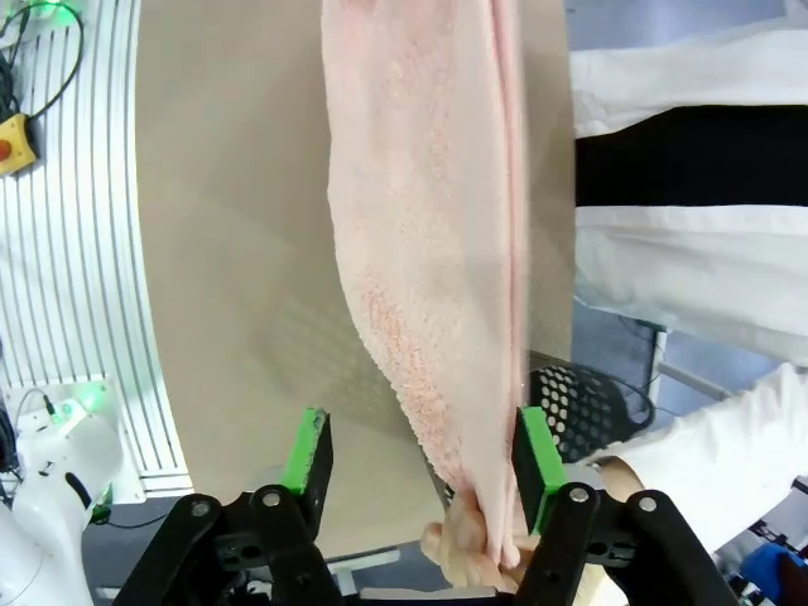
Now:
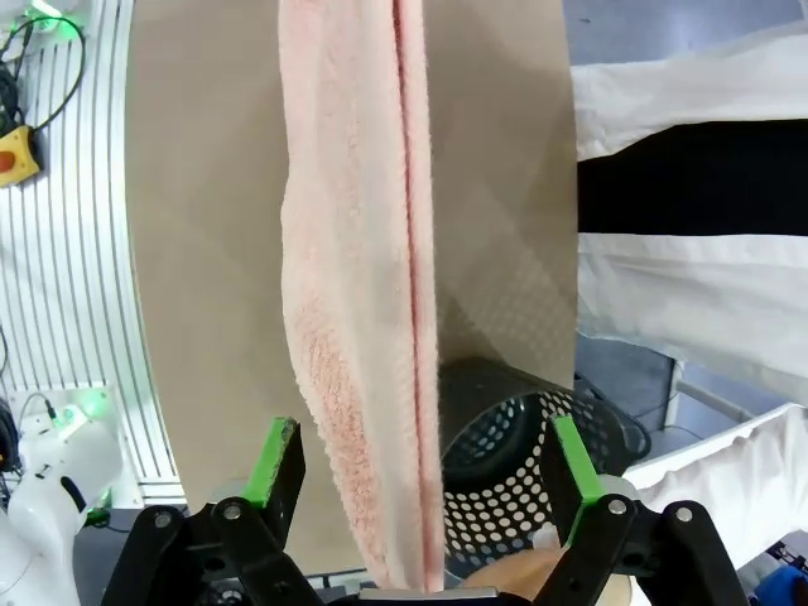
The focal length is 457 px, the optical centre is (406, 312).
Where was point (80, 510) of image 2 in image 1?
[86, 507]
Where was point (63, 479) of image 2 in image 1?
[68, 475]
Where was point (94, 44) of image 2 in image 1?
[92, 30]
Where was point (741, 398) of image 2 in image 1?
[722, 378]
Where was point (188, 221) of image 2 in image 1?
[197, 207]
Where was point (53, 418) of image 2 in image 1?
[52, 414]
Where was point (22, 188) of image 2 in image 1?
[17, 178]
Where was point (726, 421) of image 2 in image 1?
[707, 400]
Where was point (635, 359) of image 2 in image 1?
[618, 342]
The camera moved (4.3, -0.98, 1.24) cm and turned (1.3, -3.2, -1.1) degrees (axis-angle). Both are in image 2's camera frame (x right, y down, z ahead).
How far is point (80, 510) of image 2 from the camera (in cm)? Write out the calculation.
Same point in image 1: (86, 507)
Lens distortion: too large to triangulate
Depth by eye ≈ 48.8 cm
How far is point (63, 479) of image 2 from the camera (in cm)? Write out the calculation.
Same point in image 1: (68, 475)
Lens distortion: too large to triangulate
Depth by eye ≈ 48.4 cm
